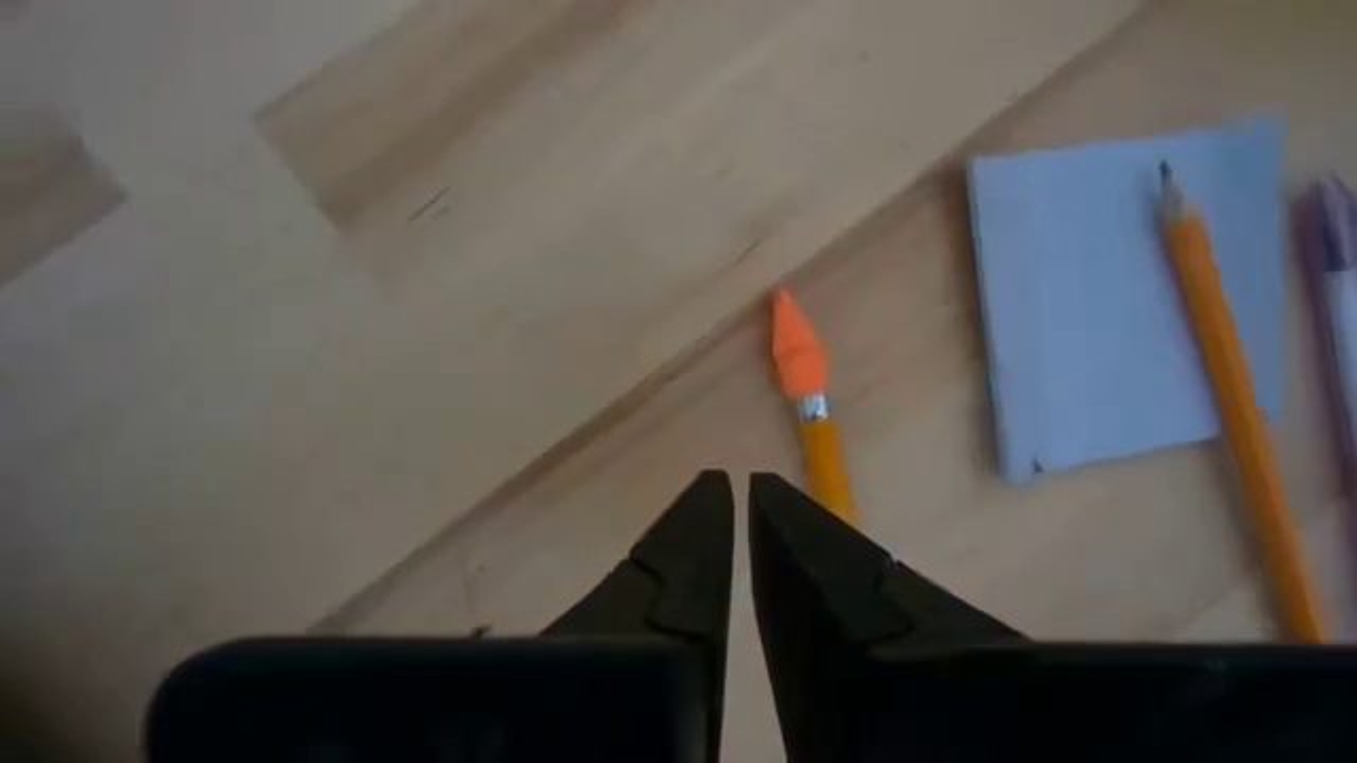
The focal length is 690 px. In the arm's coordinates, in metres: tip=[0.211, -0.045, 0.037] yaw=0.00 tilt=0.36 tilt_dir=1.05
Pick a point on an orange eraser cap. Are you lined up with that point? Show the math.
Orange eraser cap: pixel (798, 350)
Where the gripper would land: (688, 462)
Offset right in the image ~ 0.025 m
Offset up in the image ~ 0.025 m
Image right, in the arm's axes = (cos(yaw), sin(yaw)) = (cos(0.00), sin(0.00)) = (1.000, 0.000)
Image up, in the arm's axes = (-sin(yaw), cos(yaw)) = (0.000, 1.000)
Move = offset right * image right + offset up * image up = 0.025 * (1.000, 0.000) + 0.025 * (0.000, 1.000) = (0.025, 0.025) m
Target = tip + move = (0.211, -0.045) + (0.025, 0.025) = (0.236, -0.020) m
Distance to move = sqrt(0.025**2 + 0.025**2) = 0.035 m
Lined up (within 0.02 m)? 0.035 >= 0.02, so no
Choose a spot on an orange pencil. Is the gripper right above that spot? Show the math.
Orange pencil: pixel (1184, 229)
Where the gripper would land: (688, 462)
Offset right in the image ~ 0.118 m
Offset up in the image ~ 0.054 m
Image right, in the arm's axes = (cos(yaw), sin(yaw)) = (cos(0.00), sin(0.00)) = (1.000, 0.000)
Image up, in the arm's axes = (-sin(yaw), cos(yaw)) = (0.000, 1.000)
Move = offset right * image right + offset up * image up = 0.118 * (1.000, 0.000) + 0.054 * (0.000, 1.000) = (0.118, 0.054) m
Target = tip + move = (0.211, -0.045) + (0.118, 0.054) = (0.329, 0.009) m
Distance to move = sqrt(0.118**2 + 0.054**2) = 0.130 m
Lined up (within 0.02 m)? 0.130 >= 0.02, so no
